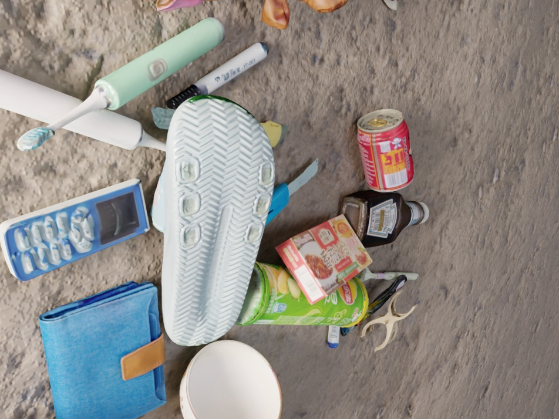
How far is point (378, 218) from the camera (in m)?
0.761
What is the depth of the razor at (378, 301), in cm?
81.5
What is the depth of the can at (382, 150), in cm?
71.8
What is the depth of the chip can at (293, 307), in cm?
64.1
